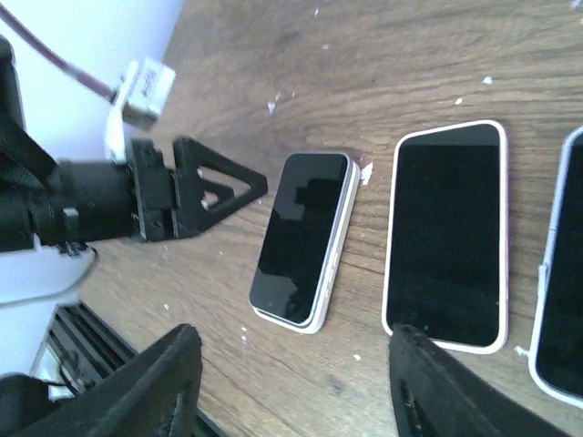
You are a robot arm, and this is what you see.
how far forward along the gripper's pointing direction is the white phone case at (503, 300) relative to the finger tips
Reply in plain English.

Along where the gripper points, the separation between its tips and the white phone case at (503, 300) is 3.7 inches.

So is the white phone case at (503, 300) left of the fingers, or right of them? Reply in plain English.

Horizontally, the white phone case at (503, 300) is offset from the gripper to the right.

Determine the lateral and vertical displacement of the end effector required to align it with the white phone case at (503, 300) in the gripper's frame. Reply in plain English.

To center the white phone case at (503, 300) on the tool axis, the gripper moves 4.8 inches to the right and 2.3 inches down.

